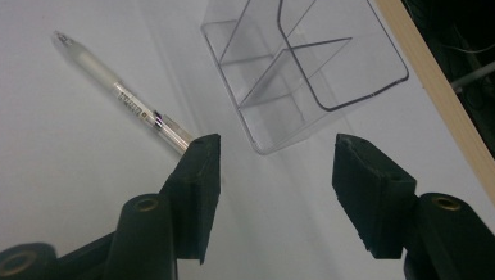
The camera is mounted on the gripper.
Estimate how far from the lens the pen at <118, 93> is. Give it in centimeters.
18.9cm.
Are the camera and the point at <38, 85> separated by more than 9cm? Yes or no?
Yes.
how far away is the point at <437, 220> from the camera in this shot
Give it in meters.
0.060m.
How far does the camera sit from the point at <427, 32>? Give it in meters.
1.473m.
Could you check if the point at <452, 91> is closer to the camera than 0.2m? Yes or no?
No.
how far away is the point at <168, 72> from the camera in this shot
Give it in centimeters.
21.5cm.
